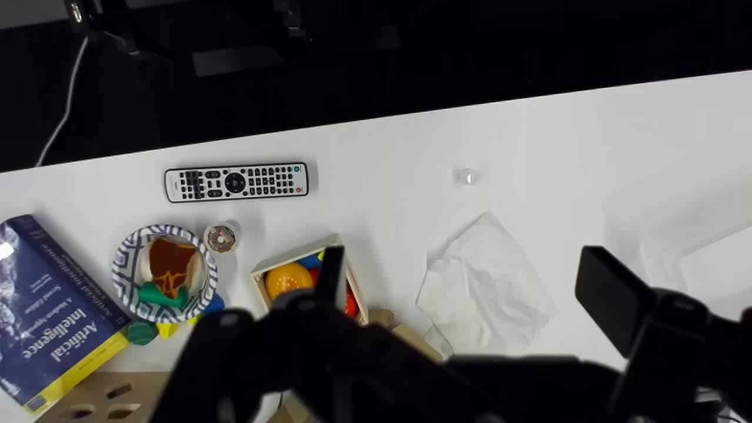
For a two-finger grasp, how wide is the rumpled white tissue at (x=488, y=288)? A rough figure will do. About 23 centimetres
